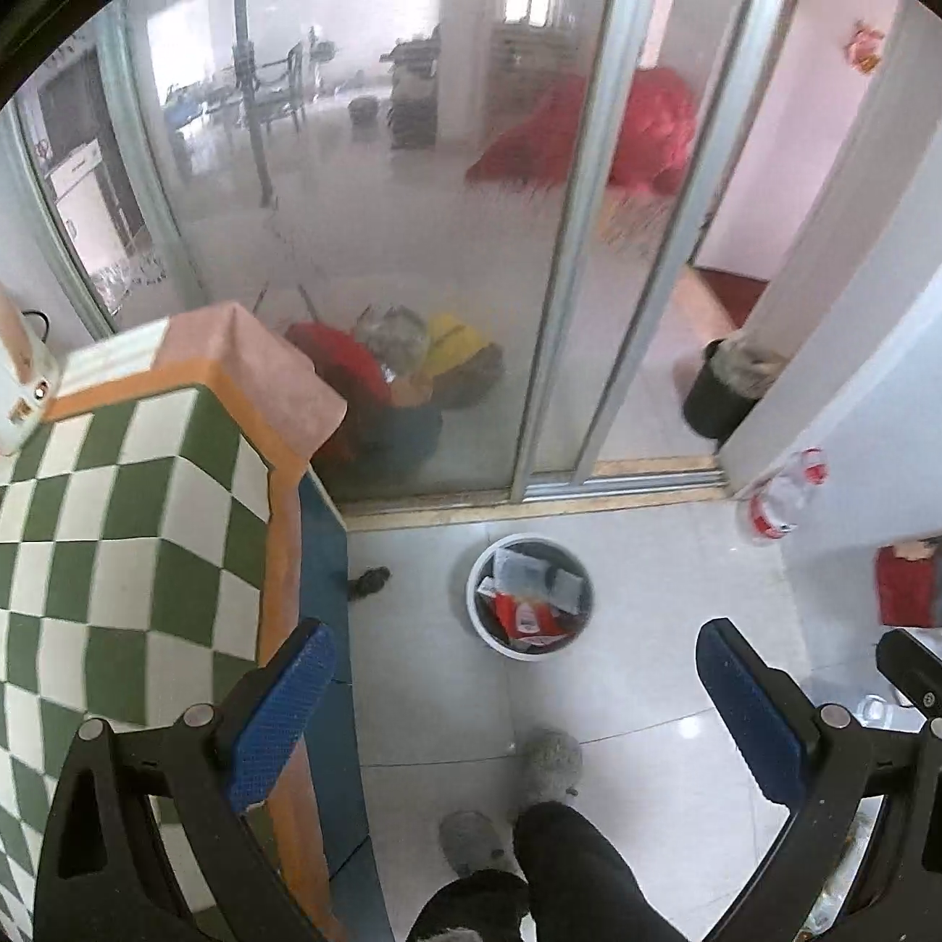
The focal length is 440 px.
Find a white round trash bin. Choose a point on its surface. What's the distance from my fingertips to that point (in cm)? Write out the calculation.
Where the fingertips would meet: pixel (512, 608), depth ≈ 13.1 cm
White round trash bin: pixel (529, 599), depth ≈ 82.7 cm
Ahead = object depth - fingertip depth = 82.7 - 13.1 = 69.6 cm
Right of the fingertips ≈ 3.2 cm
Down from the fingertips ≈ 16.7 cm
Distance = √(ahead² + right² + down²) = √(69.6² + 3.2² + 16.7²) = 71.6 cm
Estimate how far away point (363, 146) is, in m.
0.36
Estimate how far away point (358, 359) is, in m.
0.66
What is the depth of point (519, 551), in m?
0.86
